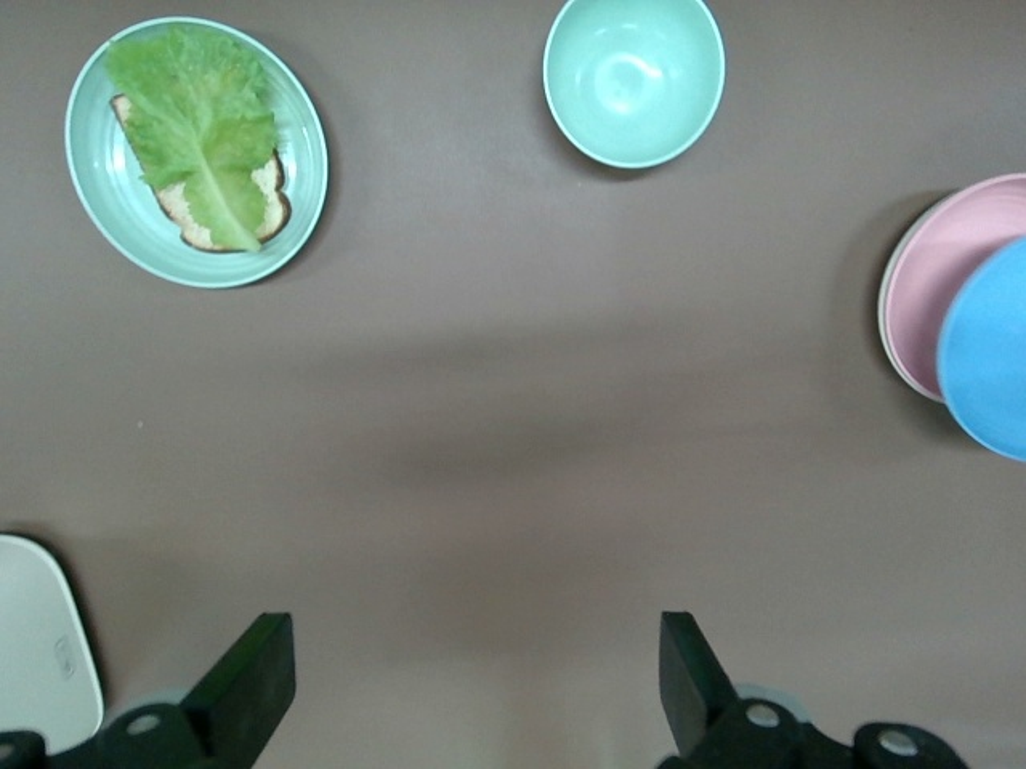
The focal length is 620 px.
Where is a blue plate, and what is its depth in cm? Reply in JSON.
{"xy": [119, 201], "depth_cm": 49.9}
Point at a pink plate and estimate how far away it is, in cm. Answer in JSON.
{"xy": [953, 239], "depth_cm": 53.2}
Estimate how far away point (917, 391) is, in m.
0.576
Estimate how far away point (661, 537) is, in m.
0.602
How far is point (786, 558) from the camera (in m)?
0.614
